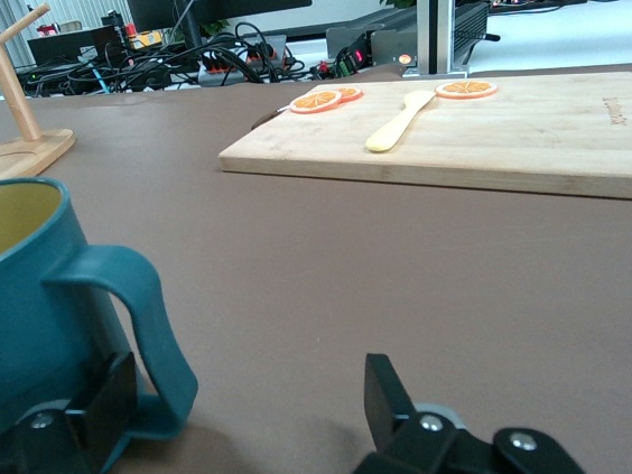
Question: What is the distance that the fingertips are from the dark teal cup at column 18, row 325? (Unit: centimetres)
Answer: Approx. 8.2 cm

Question: How would the gripper need to translate, in its own coordinates, for its tips to touch the rectangular wooden cutting board at column 554, row 133? (Unit: centimetres)
Answer: 21.5 cm right, 11.0 cm up, 16.5 cm forward

